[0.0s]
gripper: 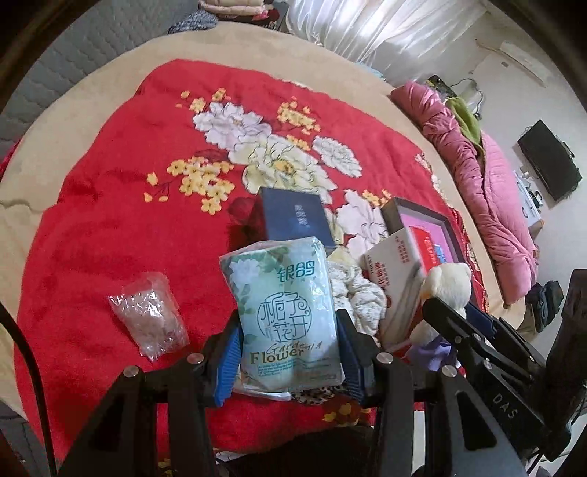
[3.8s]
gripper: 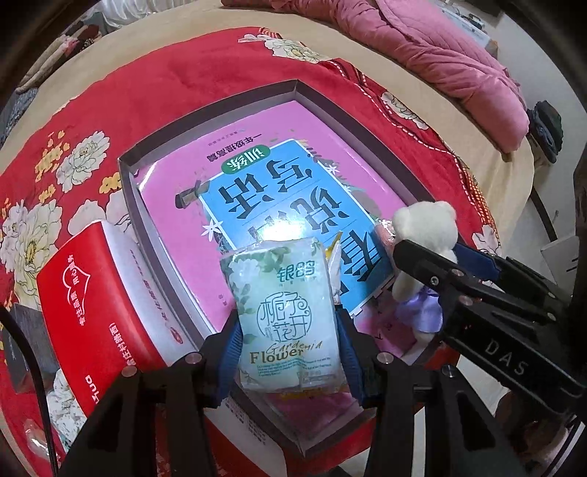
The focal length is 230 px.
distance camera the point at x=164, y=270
approximately 5.8 in
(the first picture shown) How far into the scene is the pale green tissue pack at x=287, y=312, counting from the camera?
approximately 3.8 in
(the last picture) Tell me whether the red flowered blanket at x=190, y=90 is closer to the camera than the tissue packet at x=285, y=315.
no
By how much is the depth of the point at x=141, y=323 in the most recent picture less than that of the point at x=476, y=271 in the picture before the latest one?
14.9 in
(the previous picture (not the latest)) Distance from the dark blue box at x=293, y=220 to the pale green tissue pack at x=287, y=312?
approximately 5.4 in
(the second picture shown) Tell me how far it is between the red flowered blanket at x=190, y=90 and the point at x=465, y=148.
approximately 17.7 in
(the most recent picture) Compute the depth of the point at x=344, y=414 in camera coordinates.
approximately 5.4 in
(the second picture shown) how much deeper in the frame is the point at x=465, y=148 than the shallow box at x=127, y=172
approximately 4.2 in
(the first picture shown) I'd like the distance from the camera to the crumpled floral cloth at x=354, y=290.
approximately 9.5 in
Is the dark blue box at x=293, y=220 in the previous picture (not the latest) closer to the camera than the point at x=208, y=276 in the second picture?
no
